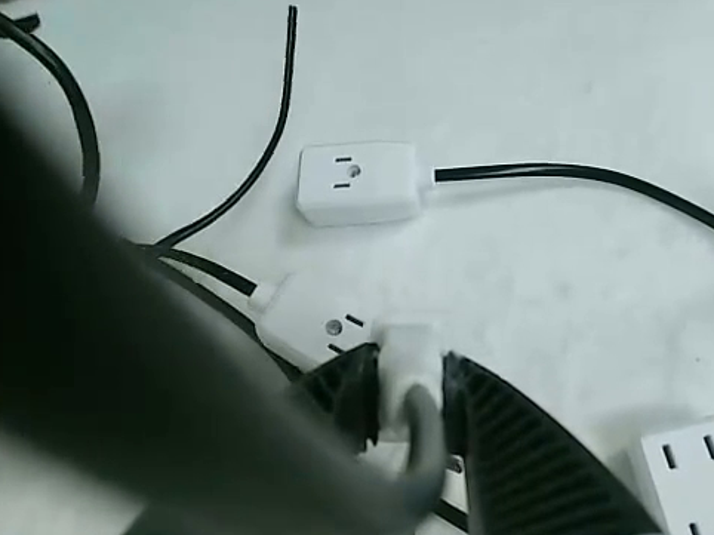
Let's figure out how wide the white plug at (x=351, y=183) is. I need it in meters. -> 0.033 m
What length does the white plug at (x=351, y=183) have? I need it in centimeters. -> 5.5 cm
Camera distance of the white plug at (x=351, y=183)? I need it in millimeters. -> 273 mm
